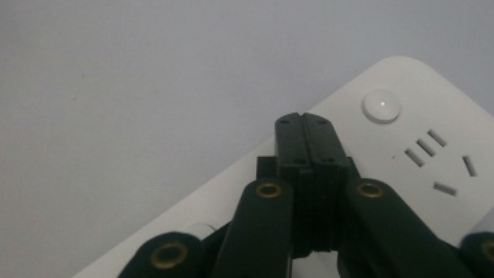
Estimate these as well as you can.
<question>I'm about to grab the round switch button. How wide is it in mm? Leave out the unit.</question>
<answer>14</answer>
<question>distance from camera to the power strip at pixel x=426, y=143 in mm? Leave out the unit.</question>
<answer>113</answer>
